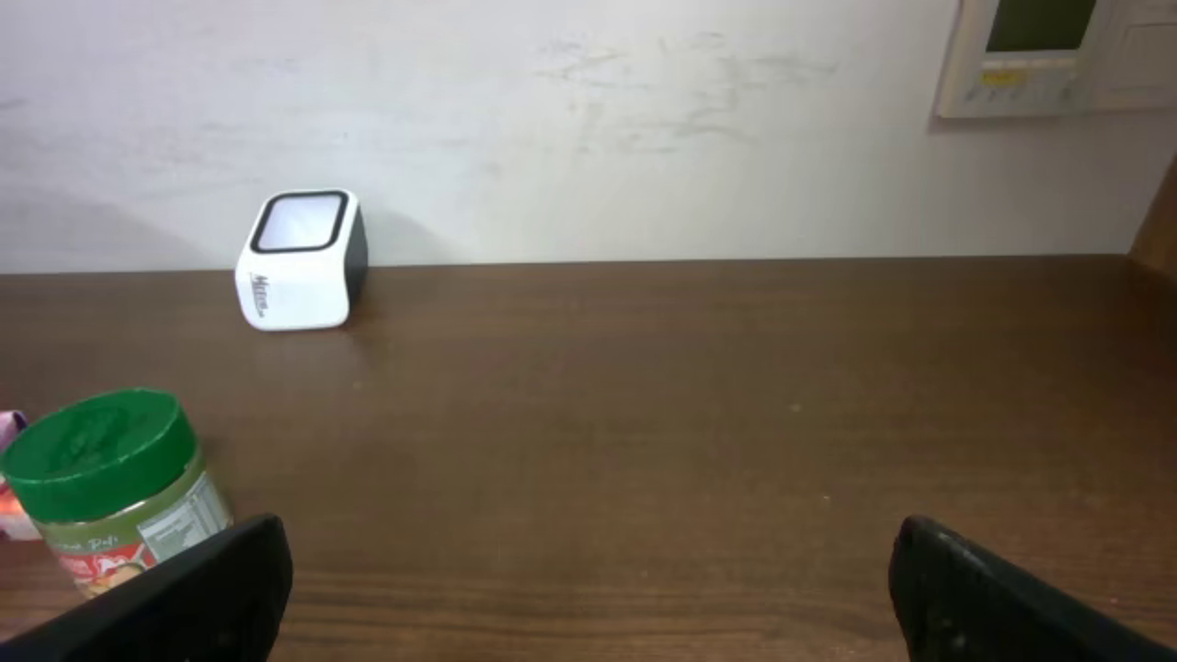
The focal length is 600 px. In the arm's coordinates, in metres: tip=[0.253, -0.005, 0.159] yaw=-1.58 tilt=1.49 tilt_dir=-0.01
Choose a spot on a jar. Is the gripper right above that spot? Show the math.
Jar: pixel (103, 462)
Spot straight below the gripper: below the image
Offset right in the image ≈ -0.202 m
Offset up in the image ≈ 0.120 m
Image right, in the arm's axes = (cos(yaw), sin(yaw)) = (cos(-1.58), sin(-1.58)) = (-0.009, -1.000)
Image up, in the arm's axes = (-sin(yaw), cos(yaw)) = (1.000, -0.009)
Move = offset right · image right + offset up · image up = -0.202 · (-0.009, -1.000) + 0.120 · (1.000, -0.009) = (0.122, 0.201) m
Goal = tip + move = (0.253, -0.005) + (0.122, 0.201) = (0.375, 0.196) m
Distance to move = √(0.122² + 0.201²) = 0.235 m
Lined up (within 0.02 m)? 0.235 ≥ 0.02, so no
